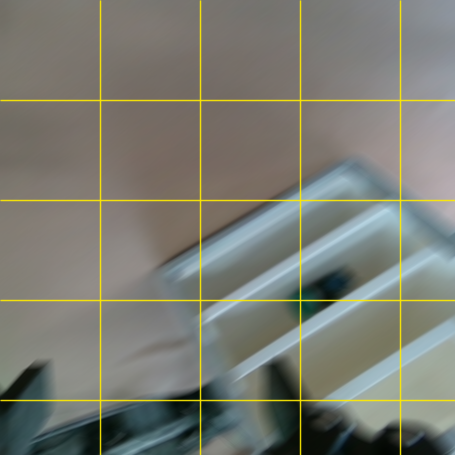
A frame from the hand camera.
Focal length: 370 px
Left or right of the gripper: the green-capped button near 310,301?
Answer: My answer: right.
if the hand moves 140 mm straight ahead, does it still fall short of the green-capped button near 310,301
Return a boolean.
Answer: True
